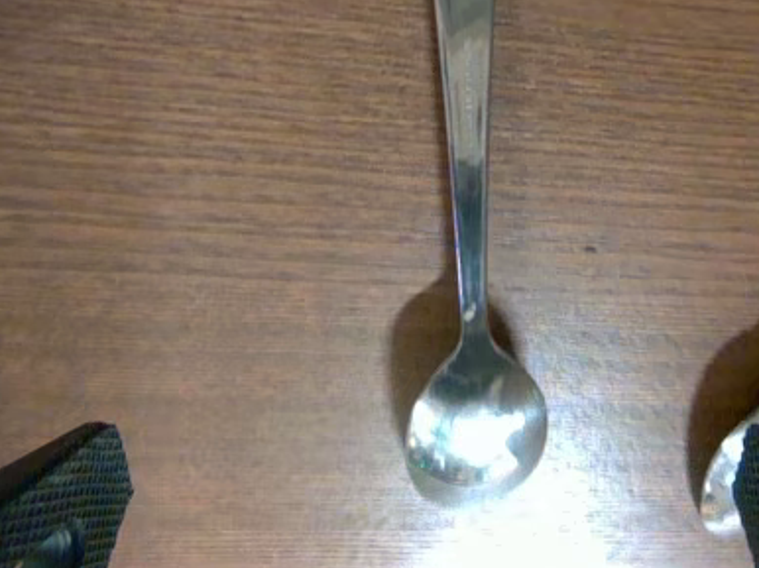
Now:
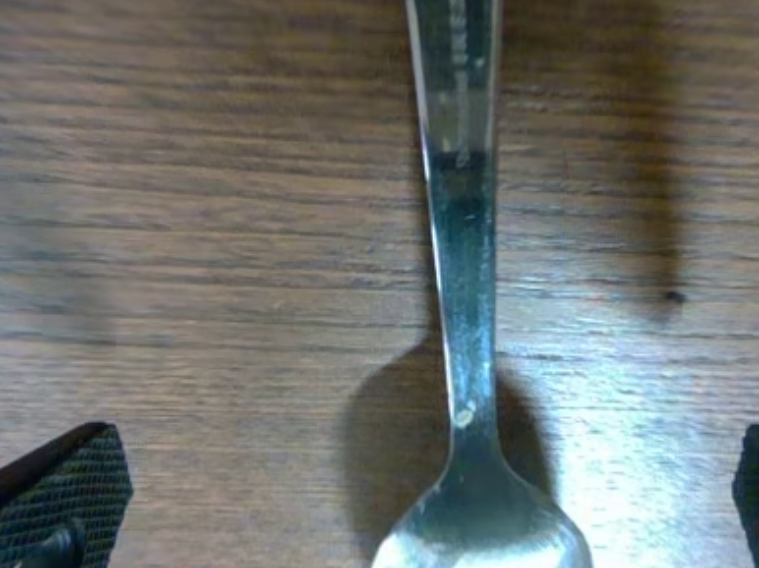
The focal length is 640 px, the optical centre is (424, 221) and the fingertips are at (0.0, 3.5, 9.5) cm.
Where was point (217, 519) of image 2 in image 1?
[305, 403]
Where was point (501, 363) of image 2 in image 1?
[490, 291]
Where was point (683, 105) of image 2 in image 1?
[588, 135]
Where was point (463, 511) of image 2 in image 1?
[465, 379]
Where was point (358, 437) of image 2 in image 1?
[399, 343]
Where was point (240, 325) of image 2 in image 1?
[334, 266]
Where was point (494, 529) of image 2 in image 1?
[487, 388]
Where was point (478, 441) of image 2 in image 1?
[478, 331]
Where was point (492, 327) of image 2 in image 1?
[485, 262]
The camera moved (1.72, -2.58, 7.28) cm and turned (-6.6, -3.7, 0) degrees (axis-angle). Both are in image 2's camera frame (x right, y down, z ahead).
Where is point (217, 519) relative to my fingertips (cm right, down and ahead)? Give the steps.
Match in image 1: (305, 403)
Lens distortion: small
Corrected for the turn = (305, 403) rotated by (6.6, 3.7, 0) degrees = (350, 324)
Parallax in y = 324 − 519 = -195 px
Pixels from centre = 324 − 221 = 103 px
Depth = (focal length × move down − pixels from centre × move ahead) / parallax = (640 × (-2.58) − 103 × 7.28) / (-195) = (-1651.2 − 749.84) / (-195) = -2401.04 / (-195) = 12.3 cm
Right of the camera = (x − centre x) × depth / focal length = (217 − 424) × 12.3 / 640 = -4.0 cm
Down from the camera = (y − centre y) × depth / focal length = (519 − 221) × 12.3 / 640 = 5.7 cm
Offset = (right, down, depth) − fingertips = (-4.0, 5.7, 12.3) − (0.0, 3.5, 9.5) = (-4.0, 2.2, 2.8) cm
Would the fingertips close on that exact spot? no
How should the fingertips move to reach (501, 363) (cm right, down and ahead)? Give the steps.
Match in image 1: (490, 291)
Lens distortion: small
Corrected for the turn = (490, 291) rotated by (6.6, 3.7, 0) degrees = (532, 217)
Parallax in y = 217 − 363 = -146 px
Pixels from centre = 217 − 221 = -4 px
Depth = (focal length × move down − pixels from centre × move ahead) / parallax = (640 × (-2.58) − (-4) × 7.28) / (-146) = (-1651.2 − (-29.12)) / (-146) = -1622.08 / (-146) = 11.1 cm
Right of the camera = (x − centre x) × depth / focal length = (501 − 424) × 11.1 / 640 = 1.3 cm
Down from the camera = (y − centre y) × depth / focal length = (363 − 221) × 11.1 / 640 = 2.5 cm
Offset = (right, down, depth) − fingertips = (1.3, 2.5, 11.1) − (0.0, 3.5, 9.5) = (1.3, -1.0, 1.6) cm
Would the fingertips close on that exact spot? no
